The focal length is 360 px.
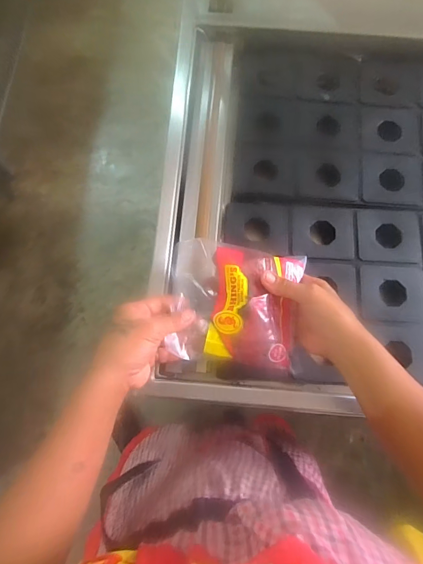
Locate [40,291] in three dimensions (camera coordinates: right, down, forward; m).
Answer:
(-0.623, 0.038, 1.315)

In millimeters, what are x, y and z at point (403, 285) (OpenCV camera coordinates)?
(260, 6, 499)

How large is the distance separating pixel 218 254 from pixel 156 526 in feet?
0.904

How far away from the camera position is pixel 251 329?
0.396 metres

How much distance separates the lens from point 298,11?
1.965 feet

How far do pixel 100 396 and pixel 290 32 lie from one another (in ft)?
2.095

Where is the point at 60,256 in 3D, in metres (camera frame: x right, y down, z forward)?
(-0.567, -0.092, 1.359)

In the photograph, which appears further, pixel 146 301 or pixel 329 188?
pixel 329 188

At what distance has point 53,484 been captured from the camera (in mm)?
299

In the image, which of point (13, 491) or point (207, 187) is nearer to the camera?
point (13, 491)

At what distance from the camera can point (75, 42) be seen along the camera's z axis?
1.833 meters

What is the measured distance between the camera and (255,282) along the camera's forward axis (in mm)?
406

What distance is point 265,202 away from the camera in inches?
21.21

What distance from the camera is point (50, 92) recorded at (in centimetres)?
161.0

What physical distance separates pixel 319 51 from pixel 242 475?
645mm

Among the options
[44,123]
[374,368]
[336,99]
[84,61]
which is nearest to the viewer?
[374,368]

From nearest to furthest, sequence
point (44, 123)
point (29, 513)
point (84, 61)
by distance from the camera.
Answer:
point (29, 513), point (44, 123), point (84, 61)

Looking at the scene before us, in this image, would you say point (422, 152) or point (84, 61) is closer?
point (422, 152)

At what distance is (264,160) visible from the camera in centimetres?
55.6

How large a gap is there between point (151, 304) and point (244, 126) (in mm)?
333

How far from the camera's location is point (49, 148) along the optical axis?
1.516 meters

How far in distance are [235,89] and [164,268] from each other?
0.321 meters

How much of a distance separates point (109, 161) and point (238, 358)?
4.205 ft
